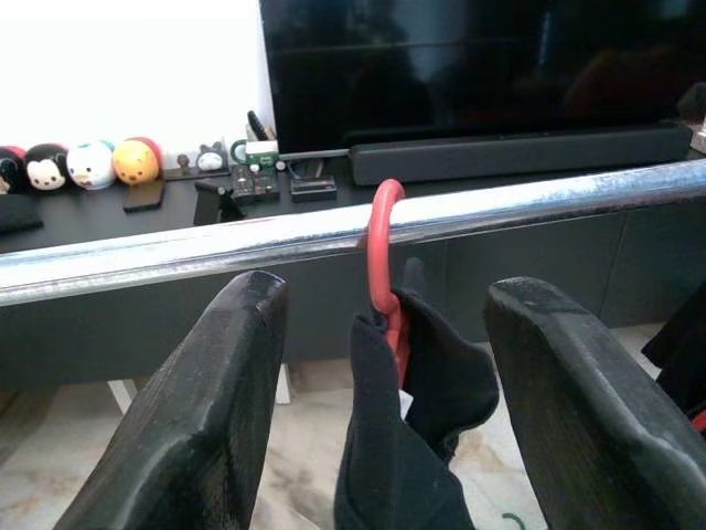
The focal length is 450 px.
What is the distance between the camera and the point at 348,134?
1.00 metres

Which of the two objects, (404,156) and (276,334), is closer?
(276,334)

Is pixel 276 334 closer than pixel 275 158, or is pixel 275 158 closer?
pixel 276 334

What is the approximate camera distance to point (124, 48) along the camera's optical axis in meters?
0.97

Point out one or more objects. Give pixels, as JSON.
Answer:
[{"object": "red hanger hook", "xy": [382, 237]}]

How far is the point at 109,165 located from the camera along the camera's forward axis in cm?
102.5

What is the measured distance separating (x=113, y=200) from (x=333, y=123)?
1.660 feet

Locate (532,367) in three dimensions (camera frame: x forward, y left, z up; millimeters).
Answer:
(77, -30, -18)

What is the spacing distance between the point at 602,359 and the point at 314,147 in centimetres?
99.7

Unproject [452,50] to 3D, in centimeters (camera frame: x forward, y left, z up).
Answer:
(92.3, -19.6, 44.5)

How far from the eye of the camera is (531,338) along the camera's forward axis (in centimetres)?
7.7

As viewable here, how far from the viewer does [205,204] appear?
0.83 metres

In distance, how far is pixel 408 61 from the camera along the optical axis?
92.8cm

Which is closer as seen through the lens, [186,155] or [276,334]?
[276,334]

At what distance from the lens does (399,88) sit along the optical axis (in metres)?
0.96

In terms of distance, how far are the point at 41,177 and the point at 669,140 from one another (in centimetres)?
138.9

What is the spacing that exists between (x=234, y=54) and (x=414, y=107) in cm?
42.0

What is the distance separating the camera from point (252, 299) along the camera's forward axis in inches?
3.15
